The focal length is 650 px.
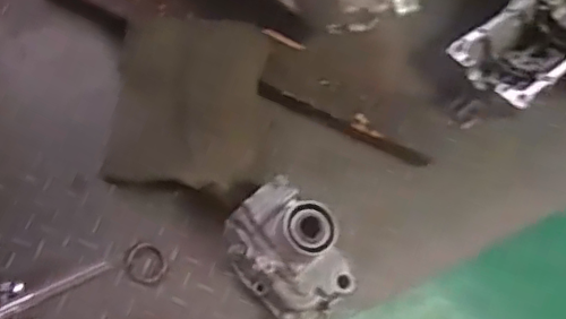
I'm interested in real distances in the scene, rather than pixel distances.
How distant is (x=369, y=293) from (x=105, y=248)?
35.7cm

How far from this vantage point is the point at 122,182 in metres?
0.845

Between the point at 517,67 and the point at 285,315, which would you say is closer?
the point at 285,315

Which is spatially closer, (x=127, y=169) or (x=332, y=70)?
(x=127, y=169)

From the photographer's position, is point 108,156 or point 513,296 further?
point 513,296

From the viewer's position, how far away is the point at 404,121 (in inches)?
37.76

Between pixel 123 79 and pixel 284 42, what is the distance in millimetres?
234

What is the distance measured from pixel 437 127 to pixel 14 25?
24.36 inches

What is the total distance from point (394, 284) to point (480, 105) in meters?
0.287

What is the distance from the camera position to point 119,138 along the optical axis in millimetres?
857

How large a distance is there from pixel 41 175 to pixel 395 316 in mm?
1078

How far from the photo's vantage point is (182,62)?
0.877 m

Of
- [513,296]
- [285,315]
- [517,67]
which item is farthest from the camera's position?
[513,296]

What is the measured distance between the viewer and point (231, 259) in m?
0.856

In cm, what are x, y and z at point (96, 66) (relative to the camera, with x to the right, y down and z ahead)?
(-25.9, -13.0, 86.8)

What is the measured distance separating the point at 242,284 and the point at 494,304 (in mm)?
999

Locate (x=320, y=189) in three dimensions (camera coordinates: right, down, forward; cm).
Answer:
(4.9, 4.1, 91.1)

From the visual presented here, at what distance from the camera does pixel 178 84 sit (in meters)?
0.871

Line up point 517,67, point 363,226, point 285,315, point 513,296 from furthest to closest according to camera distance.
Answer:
1. point 513,296
2. point 517,67
3. point 363,226
4. point 285,315

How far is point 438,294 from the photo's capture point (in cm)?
167.9

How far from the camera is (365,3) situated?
0.810m

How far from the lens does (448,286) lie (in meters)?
1.684

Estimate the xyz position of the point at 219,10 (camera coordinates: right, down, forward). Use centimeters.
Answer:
(-9.8, -22.5, 96.6)
